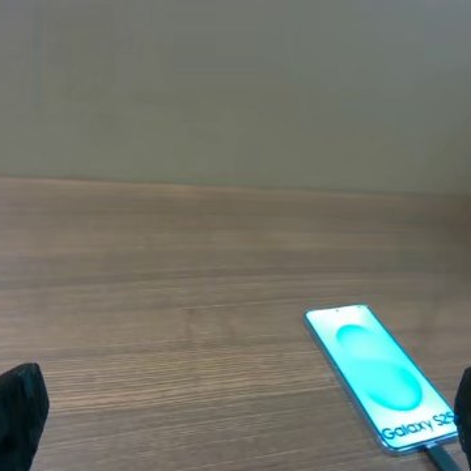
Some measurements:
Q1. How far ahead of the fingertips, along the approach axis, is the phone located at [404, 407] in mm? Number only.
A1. 156

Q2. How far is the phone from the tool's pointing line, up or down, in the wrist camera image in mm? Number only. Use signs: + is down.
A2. 180

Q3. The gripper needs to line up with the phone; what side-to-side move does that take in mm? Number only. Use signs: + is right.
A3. 110

